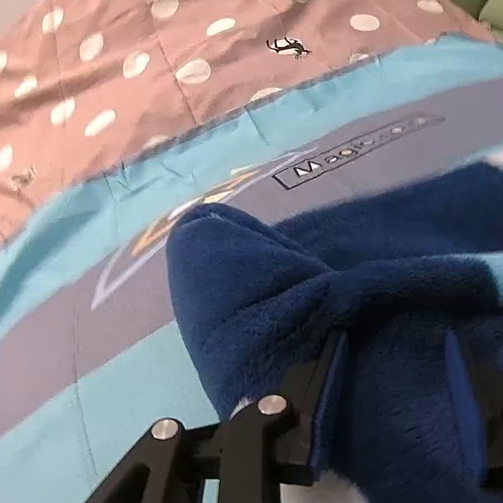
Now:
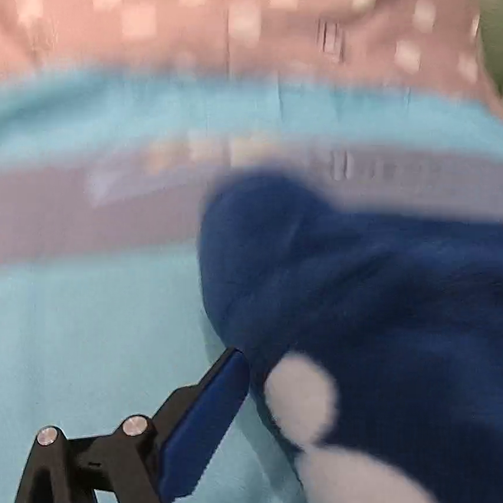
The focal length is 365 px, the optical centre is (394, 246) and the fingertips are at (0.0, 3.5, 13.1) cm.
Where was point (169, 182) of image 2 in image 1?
[152, 254]
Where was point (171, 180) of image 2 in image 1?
[154, 252]
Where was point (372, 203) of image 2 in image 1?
[342, 191]
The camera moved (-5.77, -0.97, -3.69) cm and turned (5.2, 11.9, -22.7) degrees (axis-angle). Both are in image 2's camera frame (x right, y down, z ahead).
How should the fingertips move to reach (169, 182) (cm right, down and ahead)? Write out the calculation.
Match in image 1: (152, 254)
Lens distortion: too large to triangulate
Depth ≈ 24.5 cm
Right of the camera ≈ -17.8 cm
Down from the camera ≈ -5.0 cm
Offset = (right, down, depth) − fingertips = (-17.8, -5.0, 24.5) − (0.0, 3.5, 13.1) = (-17.8, -8.5, 11.4) cm
Between the fingers? no
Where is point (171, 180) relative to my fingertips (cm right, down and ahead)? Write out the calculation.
Match in image 1: (154, 252)
Lens distortion: too large to triangulate
Depth ≈ 24.8 cm
Right of the camera ≈ -17.7 cm
Down from the camera ≈ -5.2 cm
Offset = (right, down, depth) − fingertips = (-17.7, -5.2, 24.8) − (0.0, 3.5, 13.1) = (-17.7, -8.7, 11.7) cm
Between the fingers? no
